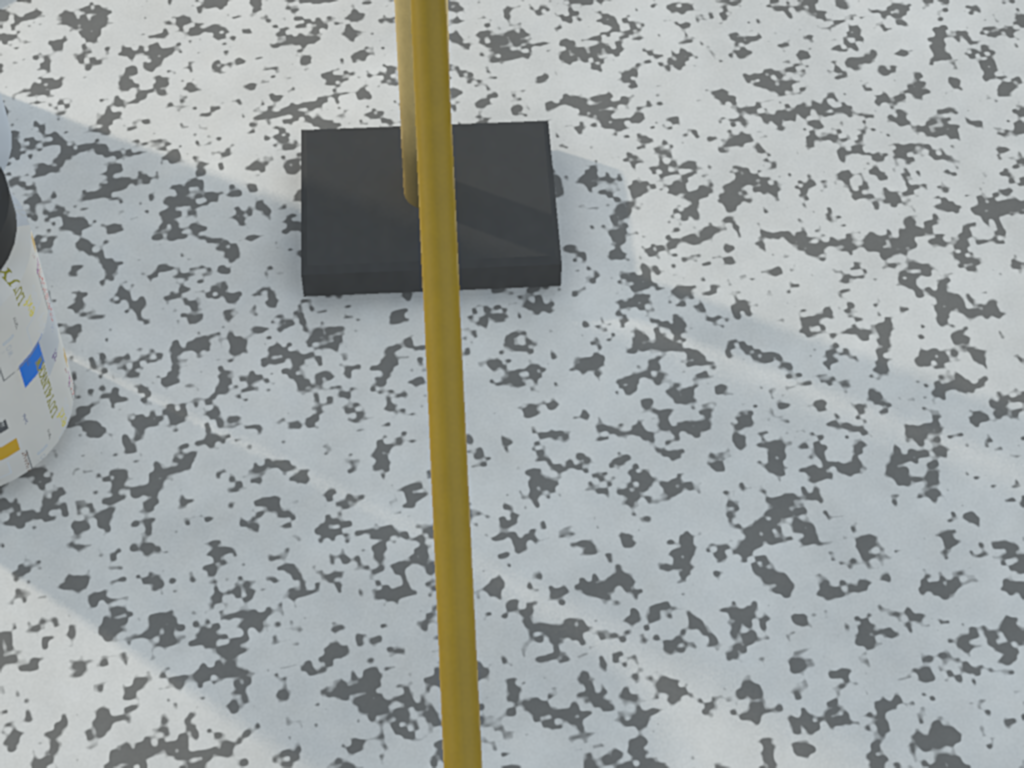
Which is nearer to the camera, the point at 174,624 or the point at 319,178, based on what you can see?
the point at 174,624

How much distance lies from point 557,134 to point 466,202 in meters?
0.055

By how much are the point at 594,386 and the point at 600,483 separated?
0.036 m

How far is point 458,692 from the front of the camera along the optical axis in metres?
0.337

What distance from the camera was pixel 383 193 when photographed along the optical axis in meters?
0.666

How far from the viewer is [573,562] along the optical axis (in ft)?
1.978

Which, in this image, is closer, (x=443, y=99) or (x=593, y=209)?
(x=443, y=99)

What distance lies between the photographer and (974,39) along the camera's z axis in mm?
730

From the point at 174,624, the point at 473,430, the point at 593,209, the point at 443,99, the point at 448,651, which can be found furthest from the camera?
the point at 593,209

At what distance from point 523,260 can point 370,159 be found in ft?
0.212

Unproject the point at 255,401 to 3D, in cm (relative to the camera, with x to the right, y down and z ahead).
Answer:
(-7.9, 0.5, 63.6)

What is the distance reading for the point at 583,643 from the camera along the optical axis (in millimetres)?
587

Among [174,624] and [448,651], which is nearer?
[448,651]

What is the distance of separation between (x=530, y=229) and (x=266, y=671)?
0.168 m

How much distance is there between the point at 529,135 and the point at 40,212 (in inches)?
6.39

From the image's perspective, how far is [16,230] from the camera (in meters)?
0.564

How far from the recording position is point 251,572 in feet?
1.969

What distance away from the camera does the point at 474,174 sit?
2.202ft

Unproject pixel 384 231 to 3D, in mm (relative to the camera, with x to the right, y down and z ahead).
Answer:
(-40, -48, 657)

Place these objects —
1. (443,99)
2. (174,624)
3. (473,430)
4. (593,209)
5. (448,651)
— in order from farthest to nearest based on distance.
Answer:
(593,209) → (473,430) → (174,624) → (443,99) → (448,651)

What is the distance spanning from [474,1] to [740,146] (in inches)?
4.48

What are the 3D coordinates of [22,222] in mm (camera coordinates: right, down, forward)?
(-135, -45, 574)

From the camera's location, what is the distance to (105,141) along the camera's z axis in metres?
0.698
